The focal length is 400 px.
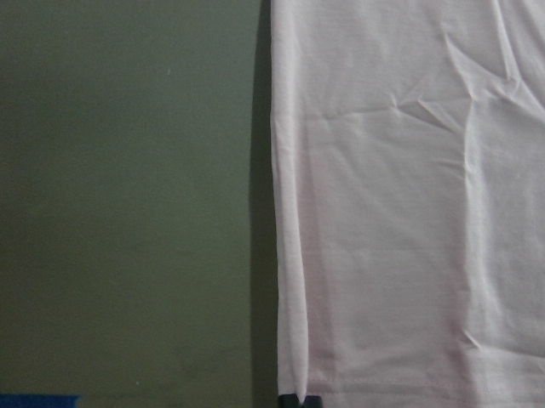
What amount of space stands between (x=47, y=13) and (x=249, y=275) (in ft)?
0.482

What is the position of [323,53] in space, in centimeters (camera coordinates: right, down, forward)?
(2.4, -7.4, 19.1)

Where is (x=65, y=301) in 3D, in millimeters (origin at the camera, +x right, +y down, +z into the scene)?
(-84, 39, 160)

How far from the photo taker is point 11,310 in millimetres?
157

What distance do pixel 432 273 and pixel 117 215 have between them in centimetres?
14.3

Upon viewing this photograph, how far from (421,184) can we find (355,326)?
0.073 metres

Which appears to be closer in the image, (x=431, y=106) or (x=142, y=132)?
(x=142, y=132)

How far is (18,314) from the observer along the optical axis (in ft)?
0.515

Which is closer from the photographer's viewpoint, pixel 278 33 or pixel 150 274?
pixel 150 274

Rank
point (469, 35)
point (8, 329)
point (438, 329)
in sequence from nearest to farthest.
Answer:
point (8, 329) < point (438, 329) < point (469, 35)

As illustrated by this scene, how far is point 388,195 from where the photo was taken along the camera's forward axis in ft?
0.608

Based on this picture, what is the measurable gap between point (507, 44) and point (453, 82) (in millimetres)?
39

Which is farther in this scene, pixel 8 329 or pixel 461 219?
pixel 461 219

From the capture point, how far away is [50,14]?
6.87 inches

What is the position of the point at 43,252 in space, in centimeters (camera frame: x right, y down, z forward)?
(-9.4, 1.9, 16.1)

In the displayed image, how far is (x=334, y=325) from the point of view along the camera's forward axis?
0.573ft

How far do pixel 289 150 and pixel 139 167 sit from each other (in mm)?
67

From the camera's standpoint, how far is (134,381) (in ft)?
0.525

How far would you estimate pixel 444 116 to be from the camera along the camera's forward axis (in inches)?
7.66

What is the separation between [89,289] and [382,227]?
130 millimetres

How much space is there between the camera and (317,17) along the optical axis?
193 mm

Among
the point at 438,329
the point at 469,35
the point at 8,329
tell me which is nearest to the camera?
the point at 8,329

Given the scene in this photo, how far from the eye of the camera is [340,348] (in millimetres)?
174
